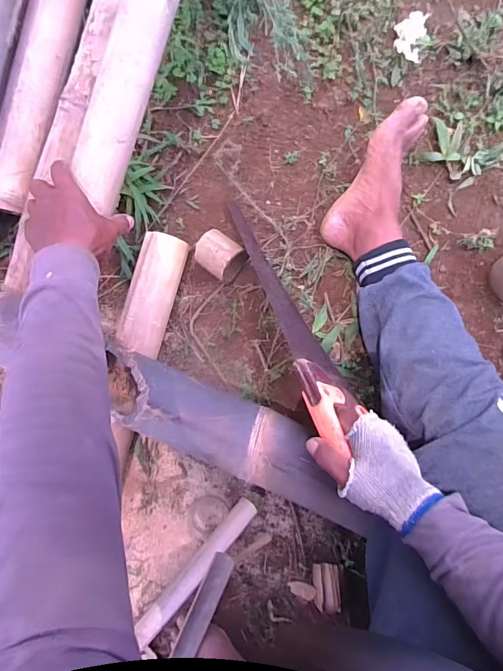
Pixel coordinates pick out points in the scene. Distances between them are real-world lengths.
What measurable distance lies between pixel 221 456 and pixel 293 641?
34.5 centimetres

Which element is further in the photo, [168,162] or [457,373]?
[168,162]

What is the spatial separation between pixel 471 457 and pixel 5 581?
1.430ft

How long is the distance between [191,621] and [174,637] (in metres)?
0.053

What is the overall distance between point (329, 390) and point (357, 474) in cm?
10.8

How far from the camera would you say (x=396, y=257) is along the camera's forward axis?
22.45 inches

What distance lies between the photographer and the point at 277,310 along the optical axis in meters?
0.573

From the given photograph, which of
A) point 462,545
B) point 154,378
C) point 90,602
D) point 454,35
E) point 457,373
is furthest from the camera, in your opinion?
point 454,35

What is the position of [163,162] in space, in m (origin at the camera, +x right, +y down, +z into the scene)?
(-0.149, -0.292, 0.690)

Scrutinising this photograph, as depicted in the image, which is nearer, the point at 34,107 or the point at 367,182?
the point at 367,182

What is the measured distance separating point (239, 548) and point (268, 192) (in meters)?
0.576

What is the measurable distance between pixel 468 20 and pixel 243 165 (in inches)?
15.67

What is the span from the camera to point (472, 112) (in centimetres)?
63.1

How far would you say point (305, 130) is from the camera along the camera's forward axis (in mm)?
663

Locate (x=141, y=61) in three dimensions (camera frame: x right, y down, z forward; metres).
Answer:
(-0.136, -0.339, 0.507)

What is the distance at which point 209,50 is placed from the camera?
0.669m

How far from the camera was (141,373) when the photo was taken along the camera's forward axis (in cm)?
54.7

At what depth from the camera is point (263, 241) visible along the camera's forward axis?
66.9 cm

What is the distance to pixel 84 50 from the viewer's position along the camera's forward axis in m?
0.617

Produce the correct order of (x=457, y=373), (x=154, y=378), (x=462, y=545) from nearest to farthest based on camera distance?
(x=462, y=545) → (x=457, y=373) → (x=154, y=378)

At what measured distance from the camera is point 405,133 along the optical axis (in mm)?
571

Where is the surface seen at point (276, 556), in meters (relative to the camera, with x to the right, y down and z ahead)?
(0.039, 0.348, 0.645)
